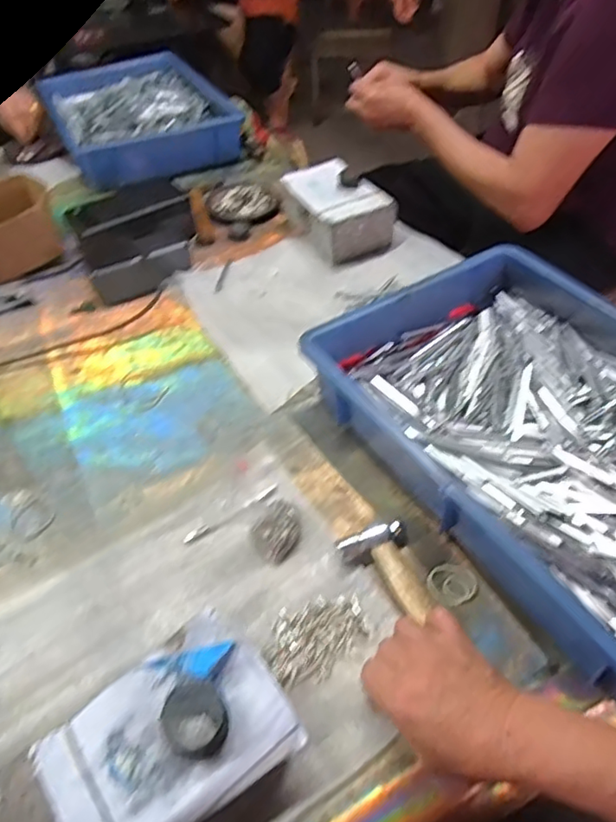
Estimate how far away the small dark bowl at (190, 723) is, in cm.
34.3
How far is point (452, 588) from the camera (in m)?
0.459
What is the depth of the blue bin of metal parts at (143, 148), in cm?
101.7
